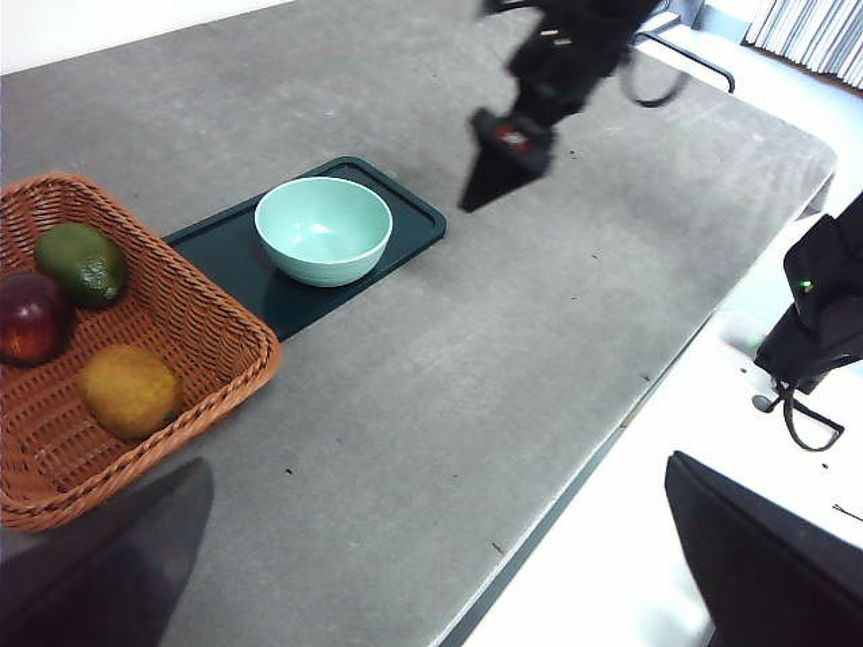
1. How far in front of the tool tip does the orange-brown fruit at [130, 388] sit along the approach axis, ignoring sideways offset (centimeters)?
26.3 centimeters
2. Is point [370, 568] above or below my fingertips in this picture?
below
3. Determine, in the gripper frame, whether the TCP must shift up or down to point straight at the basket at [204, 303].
down
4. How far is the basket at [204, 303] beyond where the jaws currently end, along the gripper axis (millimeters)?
336 millimeters
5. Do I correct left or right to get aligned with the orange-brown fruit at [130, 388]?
left
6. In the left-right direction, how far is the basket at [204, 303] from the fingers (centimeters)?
18.1 centimeters to the left
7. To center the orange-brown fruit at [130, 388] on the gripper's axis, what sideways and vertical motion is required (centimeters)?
20.8 centimeters to the left; 11.2 centimeters down
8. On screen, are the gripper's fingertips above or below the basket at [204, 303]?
below
